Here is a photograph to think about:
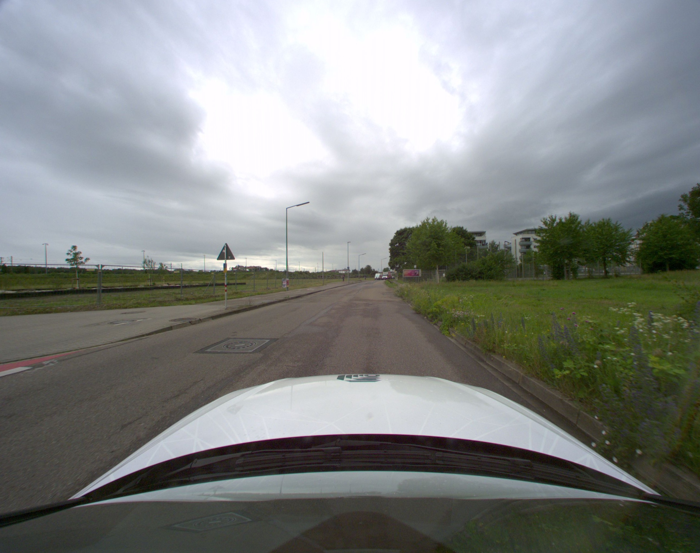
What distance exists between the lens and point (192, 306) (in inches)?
488

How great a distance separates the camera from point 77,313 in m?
10.3

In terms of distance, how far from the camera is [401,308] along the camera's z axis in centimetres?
1176

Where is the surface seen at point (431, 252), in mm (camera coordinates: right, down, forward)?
(7815, -2242, 26715)

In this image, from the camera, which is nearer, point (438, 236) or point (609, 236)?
point (438, 236)

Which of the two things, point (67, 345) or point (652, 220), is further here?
point (652, 220)

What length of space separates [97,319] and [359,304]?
9861 millimetres

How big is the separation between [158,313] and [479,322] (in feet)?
36.8

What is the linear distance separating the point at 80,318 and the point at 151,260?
47490 mm

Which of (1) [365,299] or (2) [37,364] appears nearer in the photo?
(2) [37,364]

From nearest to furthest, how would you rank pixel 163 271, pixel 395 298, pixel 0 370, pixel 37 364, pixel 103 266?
pixel 0 370 → pixel 37 364 → pixel 103 266 → pixel 395 298 → pixel 163 271

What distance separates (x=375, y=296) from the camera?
18.0 meters

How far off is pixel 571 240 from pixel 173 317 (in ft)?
139

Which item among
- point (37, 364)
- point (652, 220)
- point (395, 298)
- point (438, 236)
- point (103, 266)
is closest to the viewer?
point (37, 364)

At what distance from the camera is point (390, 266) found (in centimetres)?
7523

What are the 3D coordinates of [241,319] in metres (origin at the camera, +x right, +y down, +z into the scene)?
(-3.98, 1.54, 9.21)

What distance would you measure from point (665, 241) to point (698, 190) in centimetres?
2711

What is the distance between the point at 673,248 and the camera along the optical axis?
126 feet

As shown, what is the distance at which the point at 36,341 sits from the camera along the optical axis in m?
5.88

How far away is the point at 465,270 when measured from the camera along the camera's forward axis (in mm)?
28014

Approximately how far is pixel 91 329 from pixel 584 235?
4636 centimetres

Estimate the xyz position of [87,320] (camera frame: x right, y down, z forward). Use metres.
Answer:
(-8.83, 1.47, 8.64)

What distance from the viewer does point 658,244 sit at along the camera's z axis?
123ft
